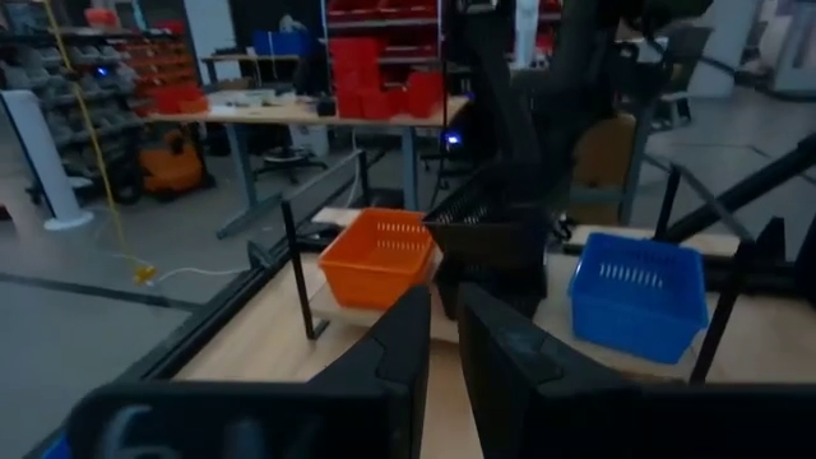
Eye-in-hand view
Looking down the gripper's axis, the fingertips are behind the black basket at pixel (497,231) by ten inches.
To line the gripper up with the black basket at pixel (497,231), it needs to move three inches right.
